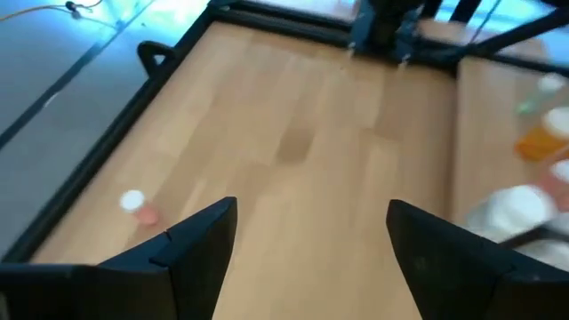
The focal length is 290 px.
1. Robot, how far are your fingertips from the white cap at (133, 196)?
A. 1.6 inches B. 3.1 inches C. 6.1 inches D. 11.9 inches
D
